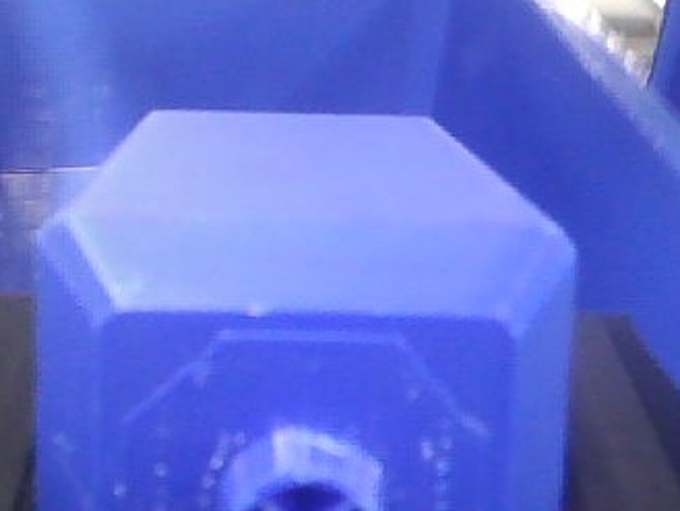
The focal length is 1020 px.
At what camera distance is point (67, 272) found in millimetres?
78

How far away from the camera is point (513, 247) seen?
0.084 metres

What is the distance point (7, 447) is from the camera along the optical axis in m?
0.091

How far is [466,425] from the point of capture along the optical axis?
79mm

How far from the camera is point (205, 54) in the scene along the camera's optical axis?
617 mm

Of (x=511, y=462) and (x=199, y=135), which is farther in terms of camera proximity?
(x=199, y=135)

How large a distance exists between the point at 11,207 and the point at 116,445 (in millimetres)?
561

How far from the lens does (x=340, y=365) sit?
0.076 metres

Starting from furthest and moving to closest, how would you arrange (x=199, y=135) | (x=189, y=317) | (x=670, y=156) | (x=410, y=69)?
(x=410, y=69) → (x=670, y=156) → (x=199, y=135) → (x=189, y=317)

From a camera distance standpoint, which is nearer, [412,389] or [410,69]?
[412,389]

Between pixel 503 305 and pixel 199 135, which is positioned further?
pixel 199 135

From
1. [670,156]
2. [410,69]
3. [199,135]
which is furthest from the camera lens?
[410,69]

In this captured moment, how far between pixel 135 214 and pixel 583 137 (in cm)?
40.6

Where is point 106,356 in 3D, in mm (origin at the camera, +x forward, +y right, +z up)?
(74, -17, -7)

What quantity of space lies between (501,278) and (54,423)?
3.7 cm

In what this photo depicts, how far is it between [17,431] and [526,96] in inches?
18.25

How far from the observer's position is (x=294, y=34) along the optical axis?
62.1 cm

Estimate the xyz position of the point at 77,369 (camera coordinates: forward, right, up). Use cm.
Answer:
(7.7, -2.0, -0.9)

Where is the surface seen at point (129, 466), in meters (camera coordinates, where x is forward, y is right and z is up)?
(0.078, -0.016, -0.016)

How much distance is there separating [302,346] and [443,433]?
1.3 cm

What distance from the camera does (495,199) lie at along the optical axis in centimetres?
9.5

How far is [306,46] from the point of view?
62.8 centimetres

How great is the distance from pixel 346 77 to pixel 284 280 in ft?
1.904
